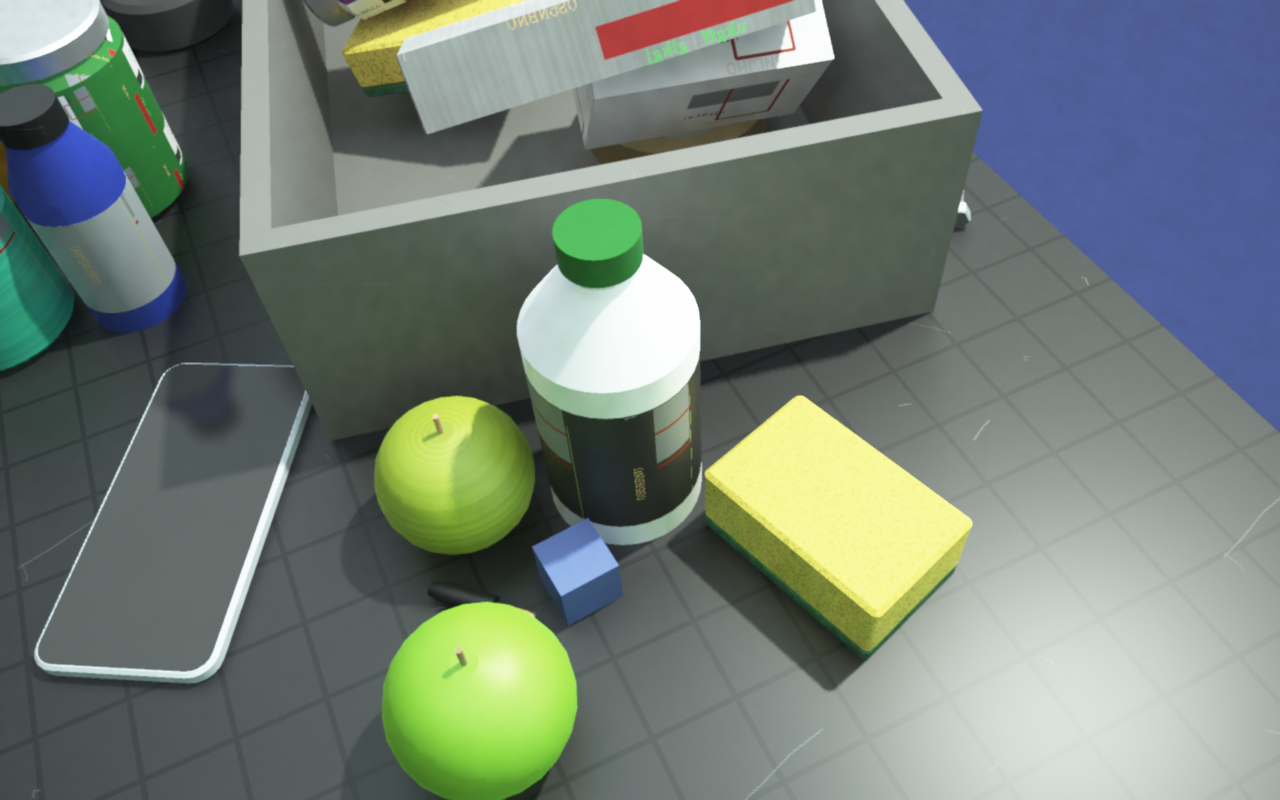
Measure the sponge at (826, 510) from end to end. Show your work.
Real size ≈ 9.5 cm
Edges: (744, 440), (927, 598)
Size in pixels = √((927 − 744)² + (598 − 440)²) = 242 px
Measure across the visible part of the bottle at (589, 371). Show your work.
Real size ≈ 6.4 cm
Edges: (525, 373), (699, 370)
Size in pixels = √((699 − 525)² + (373 − 370)²) = 174 px
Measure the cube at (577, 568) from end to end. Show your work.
Real size ≈ 3.5 cm
Edges: (558, 533), (599, 608)
Size in pixels = √((599 − 558)² + (608 − 533)²) = 85 px
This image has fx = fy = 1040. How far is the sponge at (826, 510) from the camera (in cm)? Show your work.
Depth = focal length × real size ÷ size in pixels = 1040 × 9.5 ÷ 242 = 40.8 cm
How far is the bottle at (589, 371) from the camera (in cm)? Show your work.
Depth = focal length × real size ÷ size in pixels = 1040 × 6.4 ÷ 174 = 38.3 cm
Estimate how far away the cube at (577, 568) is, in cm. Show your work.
Depth = focal length × real size ÷ size in pixels = 1040 × 3.5 ÷ 85 = 42.8 cm
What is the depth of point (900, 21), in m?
0.467
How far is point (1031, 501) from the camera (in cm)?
45.0
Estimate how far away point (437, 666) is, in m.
0.350
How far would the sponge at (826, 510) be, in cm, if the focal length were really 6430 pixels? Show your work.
Depth = focal length × real size ÷ size in pixels = 6430 × 9.5 ÷ 242 = 252.4 cm
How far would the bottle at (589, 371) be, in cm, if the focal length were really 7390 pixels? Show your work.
Depth = focal length × real size ÷ size in pixels = 7390 × 6.4 ÷ 174 = 271.8 cm
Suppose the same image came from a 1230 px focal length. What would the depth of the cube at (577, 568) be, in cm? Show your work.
Depth = focal length × real size ÷ size in pixels = 1230 × 3.5 ÷ 85 = 50.6 cm
